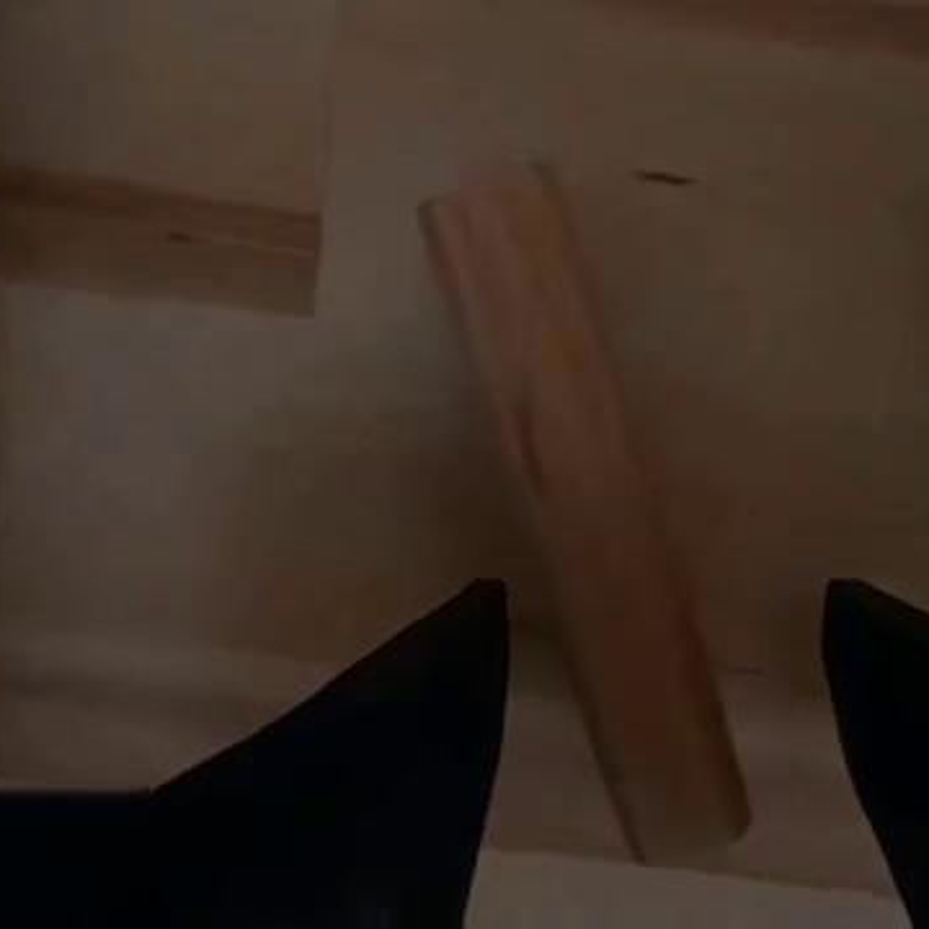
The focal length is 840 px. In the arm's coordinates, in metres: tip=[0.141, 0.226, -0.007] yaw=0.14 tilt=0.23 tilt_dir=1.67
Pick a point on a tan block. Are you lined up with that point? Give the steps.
Tan block: pixel (584, 504)
Spot straight below the gripper: (667, 618)
Offset right in the image: about -0.011 m
Offset up in the image: about 0.015 m
Image right, in the arm's axes = (cos(yaw), sin(yaw)) = (cos(0.14), sin(0.14)) = (0.990, 0.140)
Image up, in the arm's axes = (-sin(yaw), cos(yaw)) = (-0.140, 0.990)
Move = offset right * image right + offset up * image up = -0.011 * (0.990, 0.140) + 0.015 * (-0.140, 0.990) = (-0.013, 0.013) m
Target = tip + move = (0.141, 0.226) + (-0.013, 0.013) = (0.128, 0.239) m
Distance to move = sqrt((-0.013)^2 + 0.013^2) = 0.018 m
Lined up (within 0.02 m)? 0.018 < 0.02, so yes
